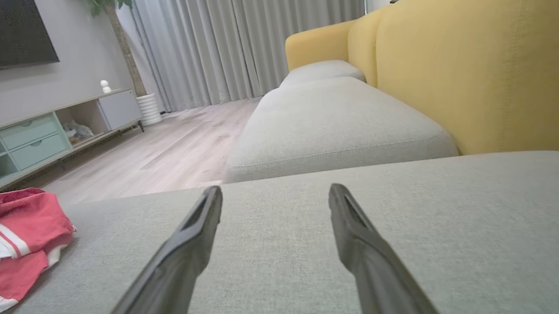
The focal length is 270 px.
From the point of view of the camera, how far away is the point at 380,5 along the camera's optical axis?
97.10 inches

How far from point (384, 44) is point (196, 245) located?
140.3 centimetres

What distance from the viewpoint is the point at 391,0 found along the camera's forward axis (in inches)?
83.07

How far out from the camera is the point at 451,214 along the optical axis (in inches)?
10.64

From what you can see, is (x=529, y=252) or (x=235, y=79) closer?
(x=529, y=252)

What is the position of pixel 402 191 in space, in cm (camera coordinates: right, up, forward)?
(15.1, -4.3, 32.8)

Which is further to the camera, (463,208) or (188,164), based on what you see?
(188,164)

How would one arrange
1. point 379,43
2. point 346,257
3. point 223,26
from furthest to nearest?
point 223,26 > point 379,43 > point 346,257

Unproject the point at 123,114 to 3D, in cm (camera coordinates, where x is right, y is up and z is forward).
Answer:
(-159.9, 43.0, 268.2)

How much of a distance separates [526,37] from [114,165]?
7.515 ft

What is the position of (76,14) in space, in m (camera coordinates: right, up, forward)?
(-2.070, 1.464, 2.662)

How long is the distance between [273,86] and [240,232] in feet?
11.60

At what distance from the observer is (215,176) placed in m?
1.44

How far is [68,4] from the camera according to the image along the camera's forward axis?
2571 mm

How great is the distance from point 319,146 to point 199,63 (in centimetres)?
351.6

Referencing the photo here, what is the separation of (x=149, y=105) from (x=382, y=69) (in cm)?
278.6

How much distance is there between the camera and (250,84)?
3712mm

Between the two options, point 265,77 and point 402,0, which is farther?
point 265,77

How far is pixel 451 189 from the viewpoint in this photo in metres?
0.32

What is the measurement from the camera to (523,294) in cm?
17.9

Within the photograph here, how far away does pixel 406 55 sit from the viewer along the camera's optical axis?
95.6 cm

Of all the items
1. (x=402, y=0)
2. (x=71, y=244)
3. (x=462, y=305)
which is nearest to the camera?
(x=462, y=305)

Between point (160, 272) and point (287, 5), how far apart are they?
3736 millimetres
